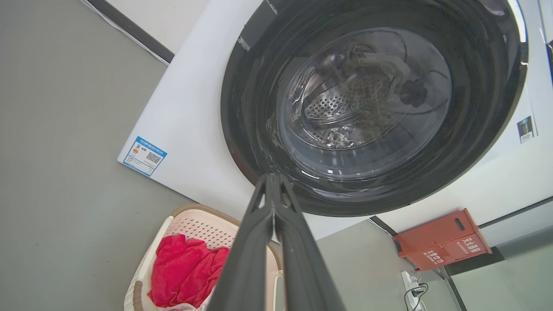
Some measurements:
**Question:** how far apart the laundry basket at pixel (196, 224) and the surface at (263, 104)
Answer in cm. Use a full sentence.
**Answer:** In the real scene, the laundry basket at pixel (196, 224) and the surface at (263, 104) are separated by 31.9 cm, point to point.

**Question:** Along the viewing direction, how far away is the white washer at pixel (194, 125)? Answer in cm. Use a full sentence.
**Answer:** The white washer at pixel (194, 125) is at a depth of 44.9 cm.

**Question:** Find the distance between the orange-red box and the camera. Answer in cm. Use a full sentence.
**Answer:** The z-distance from the camera to the orange-red box is 163.1 cm.

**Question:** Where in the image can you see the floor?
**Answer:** (65, 172)

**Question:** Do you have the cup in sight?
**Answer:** No.

